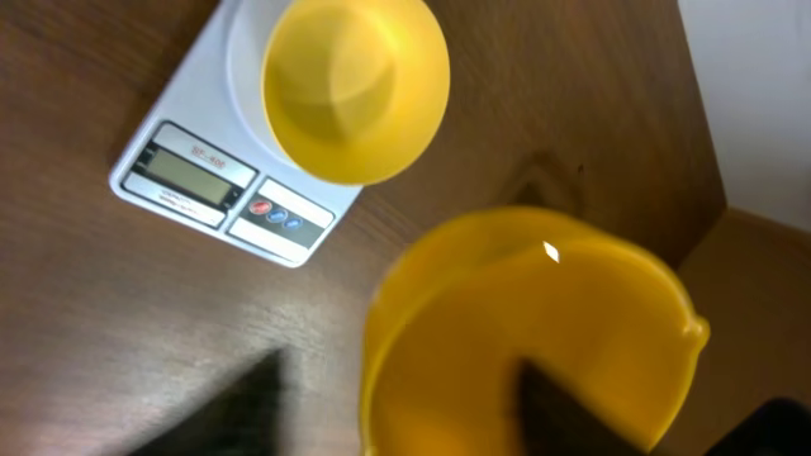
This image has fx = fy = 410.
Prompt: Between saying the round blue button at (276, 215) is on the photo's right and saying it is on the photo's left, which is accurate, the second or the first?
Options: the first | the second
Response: the second

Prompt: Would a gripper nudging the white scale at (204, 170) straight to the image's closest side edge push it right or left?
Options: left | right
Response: left

